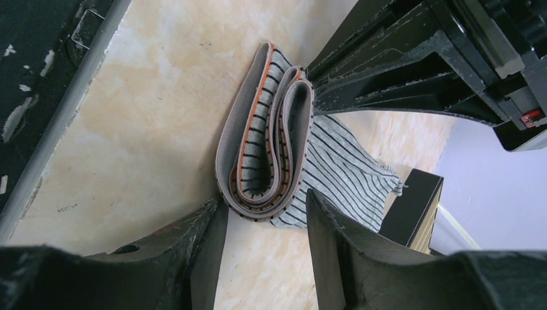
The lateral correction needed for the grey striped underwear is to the right.
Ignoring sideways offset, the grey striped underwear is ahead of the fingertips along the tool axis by 8 mm.
